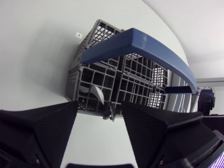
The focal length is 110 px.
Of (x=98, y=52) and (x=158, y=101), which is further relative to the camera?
(x=158, y=101)

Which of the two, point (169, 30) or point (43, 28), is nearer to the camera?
point (43, 28)

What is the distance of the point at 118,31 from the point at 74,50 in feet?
0.425

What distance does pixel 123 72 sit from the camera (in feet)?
0.562

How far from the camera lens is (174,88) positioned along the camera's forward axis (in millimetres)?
224

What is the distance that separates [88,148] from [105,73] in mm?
244

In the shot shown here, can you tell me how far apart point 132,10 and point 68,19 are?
278 millimetres

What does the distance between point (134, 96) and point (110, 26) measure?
0.434 ft

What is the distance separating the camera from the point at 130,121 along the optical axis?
88 mm

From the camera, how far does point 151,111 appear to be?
0.068 metres

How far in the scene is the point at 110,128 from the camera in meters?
0.302

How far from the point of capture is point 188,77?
10.5 centimetres

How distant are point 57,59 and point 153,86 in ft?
0.751

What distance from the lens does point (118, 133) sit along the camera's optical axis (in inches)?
12.62

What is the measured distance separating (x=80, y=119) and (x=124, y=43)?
0.236 meters

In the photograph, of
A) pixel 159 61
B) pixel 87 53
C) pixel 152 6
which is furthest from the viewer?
pixel 152 6

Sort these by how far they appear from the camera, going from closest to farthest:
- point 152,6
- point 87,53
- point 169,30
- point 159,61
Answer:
point 159,61
point 87,53
point 152,6
point 169,30

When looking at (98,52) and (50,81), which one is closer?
(98,52)

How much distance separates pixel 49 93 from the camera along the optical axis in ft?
0.698

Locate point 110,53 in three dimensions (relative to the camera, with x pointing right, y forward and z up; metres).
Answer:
(-0.002, 0.089, 0.026)

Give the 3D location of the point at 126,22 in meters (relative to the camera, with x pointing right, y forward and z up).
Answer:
(0.060, 0.340, 0.225)

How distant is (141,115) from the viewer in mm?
71

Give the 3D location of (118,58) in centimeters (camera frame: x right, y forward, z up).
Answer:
(1.1, 16.6, 4.1)
